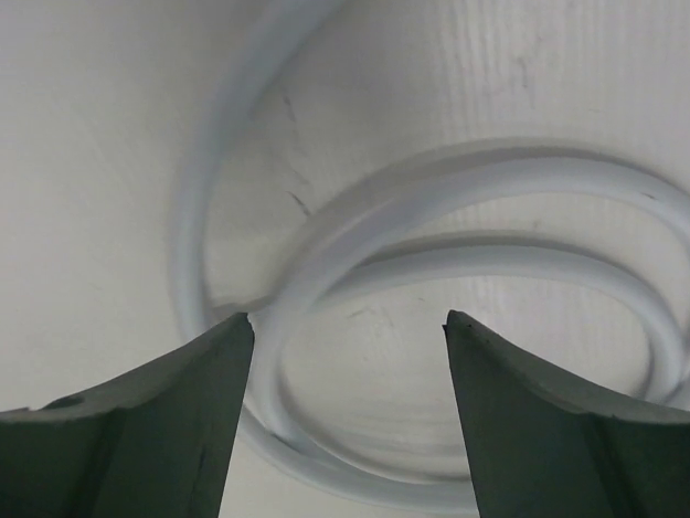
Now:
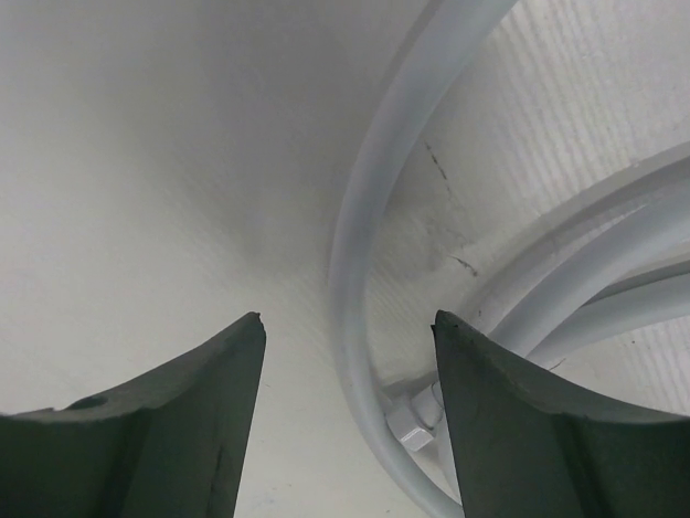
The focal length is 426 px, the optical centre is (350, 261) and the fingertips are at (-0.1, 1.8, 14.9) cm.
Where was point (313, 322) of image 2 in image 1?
[158, 233]
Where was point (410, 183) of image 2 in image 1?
[264, 120]
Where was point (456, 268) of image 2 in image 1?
[293, 205]
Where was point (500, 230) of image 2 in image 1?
[332, 179]
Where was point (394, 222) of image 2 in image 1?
[244, 152]
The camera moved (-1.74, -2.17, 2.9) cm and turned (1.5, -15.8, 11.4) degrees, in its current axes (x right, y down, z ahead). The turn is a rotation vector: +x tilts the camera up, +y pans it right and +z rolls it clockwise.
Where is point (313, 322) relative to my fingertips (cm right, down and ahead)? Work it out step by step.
Same point in image 1: (158, 233)
Lens distortion: small
Corrected for the turn = (158, 233) rotated by (-1.5, 15.8, -11.4) degrees = (285, 270)
Disparity in y = 270 - 322 = -52 px
Pixels from centre = 270 - 261 = 9 px
Depth = (focal length × move down - pixels from centre × move ahead) / disparity = (426 × (-2.17) - 9 × 2.9) / (-52) = (-924.42 - 26.1) / (-52) = -950.52 / (-52) = 18.3 cm
Right of the camera = (x - centre x) × depth / focal length = (313 - 350) × 18.3 / 426 = -1.6 cm
Down from the camera = (y - centre y) × depth / focal length = (322 - 261) × 18.3 / 426 = 2.6 cm
Offset = (right, down, depth) - fingertips = (-1.6, 2.6, 18.3) - (-0.1, 1.8, 14.9) = (-1.5, 0.8, 3.4) cm
Would the fingertips close on that exact spot? no
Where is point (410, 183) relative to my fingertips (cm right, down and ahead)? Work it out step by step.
Same point in image 1: (264, 120)
Lens distortion: small
Corrected for the turn = (264, 120) rotated by (-1.5, 15.8, -11.4) degrees = (358, 143)
Disparity in x = 358 - 410 = -52 px
Pixels from centre = 358 - 350 = 8 px
Depth = (focal length × move right - pixels from centre × move ahead) / disparity = (426 × (-1.74) - 8 × 2.9) / (-52) = (-741.24 - 23.2) / (-52) = -764.44 / (-52) = 14.7 cm
Right of the camera = (x - centre x) × depth / focal length = (410 - 350) × 14.7 / 426 = 2.1 cm
Down from the camera = (y - centre y) × depth / focal length = (183 - 261) × 14.7 / 426 = -2.7 cm
Offset = (right, down, depth) - fingertips = (2.1, -2.7, 14.7) - (-0.1, 1.8, 14.9) = (2.2, -4.5, -0.2) cm
Would the fingertips close on that exact spot? no
